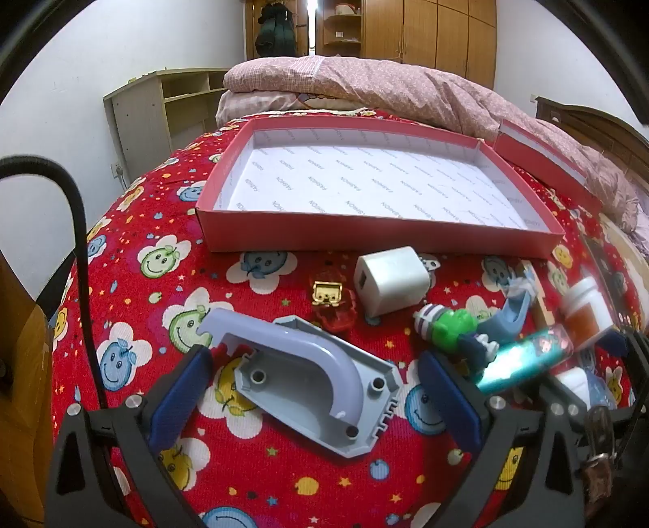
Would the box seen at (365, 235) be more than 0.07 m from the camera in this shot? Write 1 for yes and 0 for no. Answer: 1
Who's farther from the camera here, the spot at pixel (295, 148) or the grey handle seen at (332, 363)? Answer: spot at pixel (295, 148)
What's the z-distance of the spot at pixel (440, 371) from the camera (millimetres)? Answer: 85
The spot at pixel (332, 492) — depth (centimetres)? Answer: 7.1
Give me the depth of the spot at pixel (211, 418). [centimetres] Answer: 8.9
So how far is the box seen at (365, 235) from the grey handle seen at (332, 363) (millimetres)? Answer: 73
